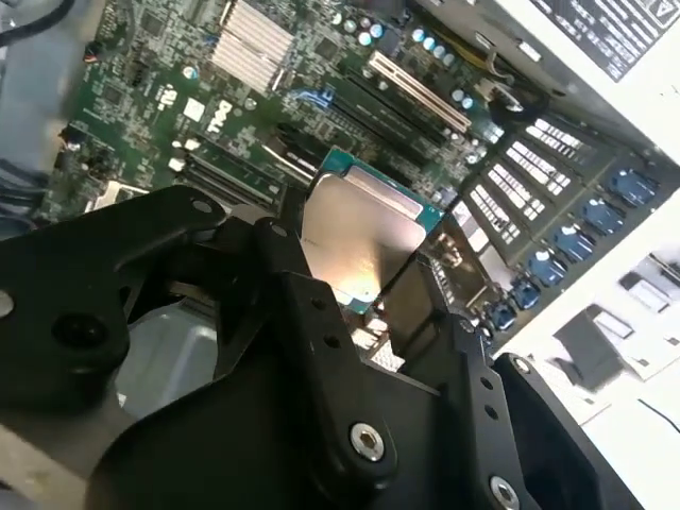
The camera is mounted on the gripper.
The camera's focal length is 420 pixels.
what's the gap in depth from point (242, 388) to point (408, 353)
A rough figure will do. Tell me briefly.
Approximately 6 centimetres.
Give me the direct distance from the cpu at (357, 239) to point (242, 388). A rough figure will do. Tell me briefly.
Roughly 8 centimetres in a straight line.
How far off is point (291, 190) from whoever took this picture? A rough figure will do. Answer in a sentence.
I'd estimate 14 centimetres.
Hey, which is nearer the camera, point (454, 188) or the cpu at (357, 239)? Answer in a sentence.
The cpu at (357, 239) is closer to the camera.
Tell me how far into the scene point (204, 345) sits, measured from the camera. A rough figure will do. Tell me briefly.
Somewhere near 40 centimetres.
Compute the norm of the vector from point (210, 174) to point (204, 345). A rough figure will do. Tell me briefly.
Roughly 17 centimetres in a straight line.
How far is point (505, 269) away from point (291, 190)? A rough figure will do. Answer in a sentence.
They're about 17 centimetres apart.
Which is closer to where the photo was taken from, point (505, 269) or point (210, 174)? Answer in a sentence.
Point (505, 269) is closer.
